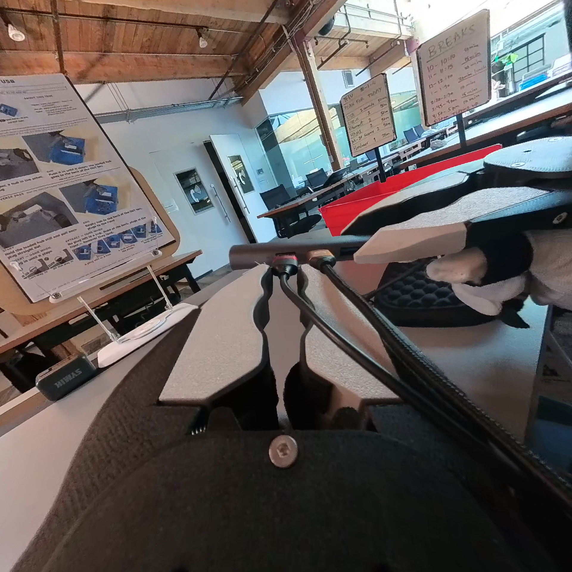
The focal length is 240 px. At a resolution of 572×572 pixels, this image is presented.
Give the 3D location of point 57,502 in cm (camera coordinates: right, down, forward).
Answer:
(-4.4, 4.2, 4.6)

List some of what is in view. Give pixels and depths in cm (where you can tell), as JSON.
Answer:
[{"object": "gold plug", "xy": [320, 256], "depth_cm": 13.3}, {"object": "red plug", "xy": [285, 261], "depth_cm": 13.5}, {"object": "instruction board", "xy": [71, 192], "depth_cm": 50.0}, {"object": "small dark box", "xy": [66, 382], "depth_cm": 42.8}, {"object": "red bin", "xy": [356, 210]}]

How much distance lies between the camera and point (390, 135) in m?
1.315

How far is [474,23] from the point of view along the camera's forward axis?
96.0 centimetres

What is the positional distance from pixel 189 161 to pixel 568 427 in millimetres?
5582

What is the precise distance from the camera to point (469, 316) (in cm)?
21.5

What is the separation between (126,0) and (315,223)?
297.2cm

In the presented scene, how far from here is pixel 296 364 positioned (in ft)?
0.846

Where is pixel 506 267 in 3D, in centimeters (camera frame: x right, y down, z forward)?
(12.2, -1.0, 13.3)

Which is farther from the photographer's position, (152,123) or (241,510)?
(152,123)

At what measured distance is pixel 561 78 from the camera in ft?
5.533

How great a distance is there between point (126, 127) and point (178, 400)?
5472 millimetres

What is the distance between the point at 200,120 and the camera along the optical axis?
479.5 centimetres

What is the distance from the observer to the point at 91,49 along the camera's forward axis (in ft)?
10.395

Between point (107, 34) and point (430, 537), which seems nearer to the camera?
point (430, 537)

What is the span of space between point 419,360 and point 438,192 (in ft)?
0.431

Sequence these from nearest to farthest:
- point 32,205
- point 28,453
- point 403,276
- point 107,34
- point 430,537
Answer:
point 430,537 < point 403,276 < point 28,453 < point 32,205 < point 107,34

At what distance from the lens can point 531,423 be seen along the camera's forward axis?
0.454ft
